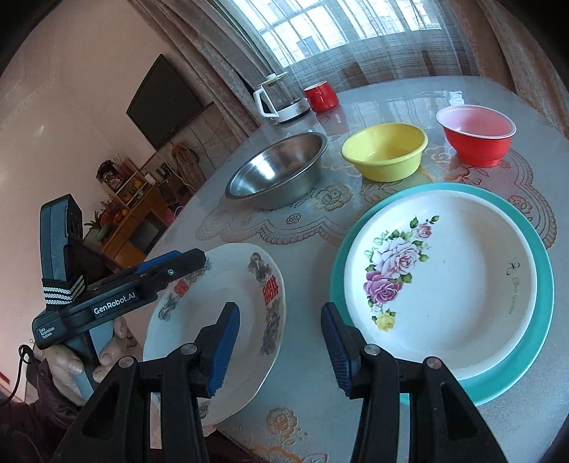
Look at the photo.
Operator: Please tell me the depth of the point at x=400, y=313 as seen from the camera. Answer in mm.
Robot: 133 mm
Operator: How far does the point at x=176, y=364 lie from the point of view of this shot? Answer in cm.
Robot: 6.6 cm
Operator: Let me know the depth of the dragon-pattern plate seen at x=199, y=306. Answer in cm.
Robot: 25.0 cm
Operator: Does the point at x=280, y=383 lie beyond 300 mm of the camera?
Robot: no
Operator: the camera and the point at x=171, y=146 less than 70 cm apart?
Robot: no
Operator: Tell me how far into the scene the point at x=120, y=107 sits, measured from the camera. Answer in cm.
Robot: 159.5 cm
